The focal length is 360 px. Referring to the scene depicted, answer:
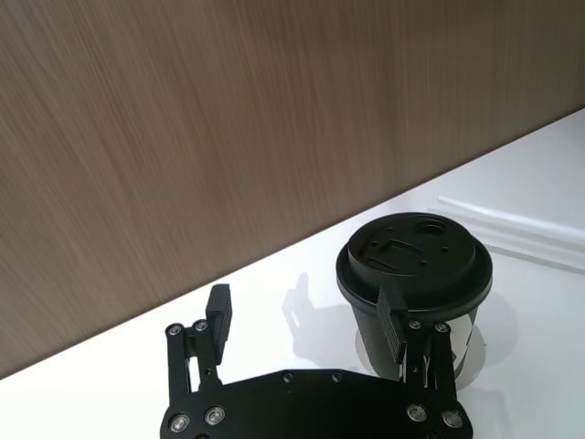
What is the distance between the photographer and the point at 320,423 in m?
0.101

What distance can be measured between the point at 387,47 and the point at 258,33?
0.149 meters

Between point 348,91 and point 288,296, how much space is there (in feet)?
0.745

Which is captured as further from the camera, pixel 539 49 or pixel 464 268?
pixel 539 49

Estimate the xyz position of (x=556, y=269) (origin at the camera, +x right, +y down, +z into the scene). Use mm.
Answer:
(233, 42, 313)

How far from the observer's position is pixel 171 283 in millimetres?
383

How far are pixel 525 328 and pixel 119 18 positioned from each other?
39.0 cm

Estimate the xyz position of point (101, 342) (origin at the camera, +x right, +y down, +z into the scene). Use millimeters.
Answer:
(-191, 122, 358)

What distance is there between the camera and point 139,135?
1.027 feet

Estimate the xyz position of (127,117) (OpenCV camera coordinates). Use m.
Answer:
(-0.139, -0.088, 0.303)

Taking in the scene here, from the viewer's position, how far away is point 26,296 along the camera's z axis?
12.65 inches

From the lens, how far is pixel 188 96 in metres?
0.319

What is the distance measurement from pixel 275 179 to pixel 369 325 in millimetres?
226

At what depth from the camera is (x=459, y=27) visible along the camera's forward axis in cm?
42.0

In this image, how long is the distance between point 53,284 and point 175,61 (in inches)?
9.05

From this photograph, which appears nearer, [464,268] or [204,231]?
[464,268]

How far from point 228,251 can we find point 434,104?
31.3cm

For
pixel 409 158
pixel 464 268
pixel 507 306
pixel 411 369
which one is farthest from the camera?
pixel 409 158

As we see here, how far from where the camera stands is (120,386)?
1.008 feet

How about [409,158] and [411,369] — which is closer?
[411,369]

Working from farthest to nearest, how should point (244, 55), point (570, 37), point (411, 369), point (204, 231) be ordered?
point (570, 37)
point (204, 231)
point (244, 55)
point (411, 369)

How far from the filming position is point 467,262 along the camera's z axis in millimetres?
188

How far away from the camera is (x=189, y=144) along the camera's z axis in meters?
0.336
